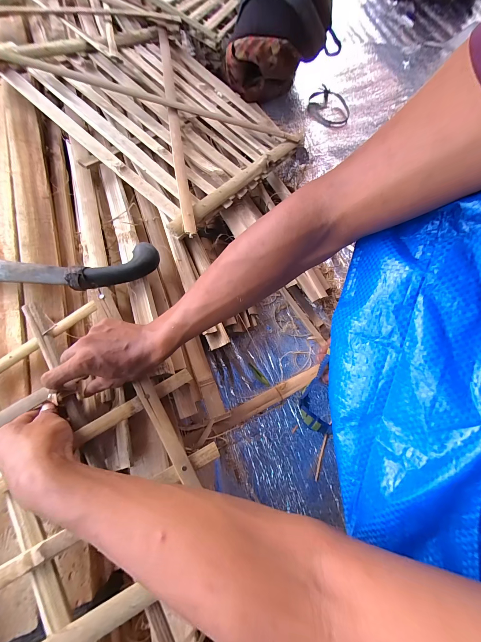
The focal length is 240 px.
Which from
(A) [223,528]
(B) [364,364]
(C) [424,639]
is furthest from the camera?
(B) [364,364]

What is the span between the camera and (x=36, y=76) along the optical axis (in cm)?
45.1

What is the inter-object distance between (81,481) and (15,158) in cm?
53.6

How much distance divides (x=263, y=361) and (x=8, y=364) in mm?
404

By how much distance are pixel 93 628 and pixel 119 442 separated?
169 mm

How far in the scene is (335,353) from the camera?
0.231m

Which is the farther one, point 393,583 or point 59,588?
point 59,588

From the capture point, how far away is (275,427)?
0.479 meters

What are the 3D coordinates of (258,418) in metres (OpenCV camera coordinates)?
(0.035, 0.193, 0.480)

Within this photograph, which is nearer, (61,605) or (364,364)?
(364,364)

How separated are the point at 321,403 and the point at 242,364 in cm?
18.0

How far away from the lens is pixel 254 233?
221 millimetres

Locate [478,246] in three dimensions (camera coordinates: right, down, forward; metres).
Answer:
(0.163, -0.051, 0.166)

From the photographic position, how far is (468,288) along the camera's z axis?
17.1cm

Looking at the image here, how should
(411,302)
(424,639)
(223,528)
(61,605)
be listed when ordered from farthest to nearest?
(61,605), (411,302), (223,528), (424,639)

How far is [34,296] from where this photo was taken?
36.1cm

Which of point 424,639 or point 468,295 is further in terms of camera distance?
point 468,295

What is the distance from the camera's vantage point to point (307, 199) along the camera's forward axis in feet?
0.648

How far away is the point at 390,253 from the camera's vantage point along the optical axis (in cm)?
20.1

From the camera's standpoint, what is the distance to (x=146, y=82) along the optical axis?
21.82 inches

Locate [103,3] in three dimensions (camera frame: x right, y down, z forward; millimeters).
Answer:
(-344, -796, 609)

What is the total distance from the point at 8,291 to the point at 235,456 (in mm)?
452

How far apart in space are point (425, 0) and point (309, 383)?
1.485 metres
